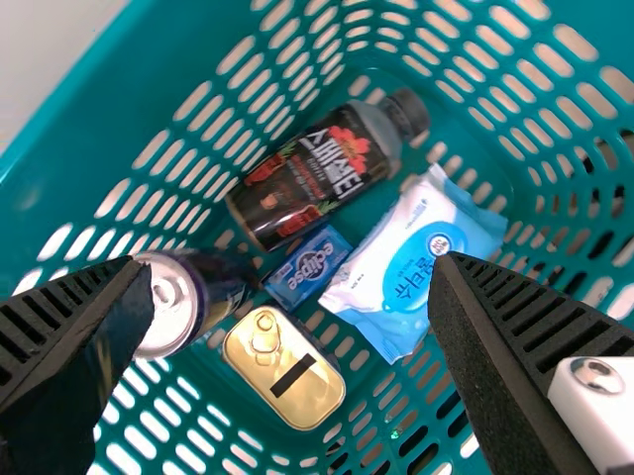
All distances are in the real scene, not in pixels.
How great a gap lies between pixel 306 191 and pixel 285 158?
0.03 m

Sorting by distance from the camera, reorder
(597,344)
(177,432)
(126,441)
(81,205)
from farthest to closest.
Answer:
(177,432) > (126,441) > (81,205) > (597,344)

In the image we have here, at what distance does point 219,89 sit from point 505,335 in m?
0.19

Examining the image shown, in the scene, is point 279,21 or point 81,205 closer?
point 81,205

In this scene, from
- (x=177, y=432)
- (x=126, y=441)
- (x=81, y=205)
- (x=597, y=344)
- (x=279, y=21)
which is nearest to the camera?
(x=597, y=344)

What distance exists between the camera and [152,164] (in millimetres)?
215

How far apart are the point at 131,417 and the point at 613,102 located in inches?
13.96

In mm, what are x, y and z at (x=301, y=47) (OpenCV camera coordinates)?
(-10, -119, 249)

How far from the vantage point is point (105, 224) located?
0.713 feet

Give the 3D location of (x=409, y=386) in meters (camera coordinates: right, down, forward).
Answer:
(0.067, 0.113, 0.280)

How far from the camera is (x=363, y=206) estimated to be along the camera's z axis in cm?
33.7

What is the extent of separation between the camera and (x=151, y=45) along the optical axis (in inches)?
6.09

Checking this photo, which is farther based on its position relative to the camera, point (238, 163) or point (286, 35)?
point (238, 163)

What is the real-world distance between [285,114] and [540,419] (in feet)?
0.89

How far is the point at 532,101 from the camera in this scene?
0.843 feet

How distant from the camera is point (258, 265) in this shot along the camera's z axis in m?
0.34

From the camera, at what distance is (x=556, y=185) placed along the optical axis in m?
0.29

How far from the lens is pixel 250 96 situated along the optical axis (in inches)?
9.59

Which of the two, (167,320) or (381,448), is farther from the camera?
(381,448)

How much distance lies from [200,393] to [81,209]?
198 mm

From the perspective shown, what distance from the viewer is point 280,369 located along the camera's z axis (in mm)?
297

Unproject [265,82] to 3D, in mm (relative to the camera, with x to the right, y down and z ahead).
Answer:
(-33, -95, 247)

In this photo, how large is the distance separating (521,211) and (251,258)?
0.767ft
